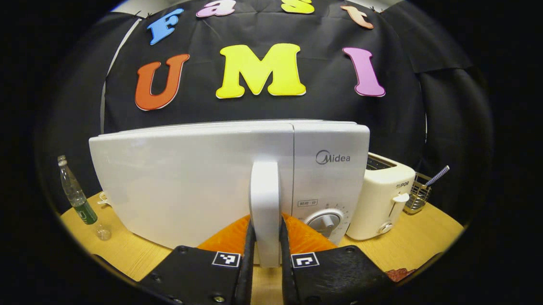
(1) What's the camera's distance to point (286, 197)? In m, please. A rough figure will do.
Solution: Estimated at 0.13 meters.
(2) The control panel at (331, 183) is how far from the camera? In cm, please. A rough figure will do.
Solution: I'd say 12 centimeters.
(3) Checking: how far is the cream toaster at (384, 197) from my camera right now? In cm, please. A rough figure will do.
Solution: 17 centimeters.
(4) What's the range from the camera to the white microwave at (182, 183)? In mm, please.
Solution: About 120 millimeters.
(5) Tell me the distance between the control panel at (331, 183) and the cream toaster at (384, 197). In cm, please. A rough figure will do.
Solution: 13 centimeters
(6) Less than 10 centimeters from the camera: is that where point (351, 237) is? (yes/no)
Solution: No
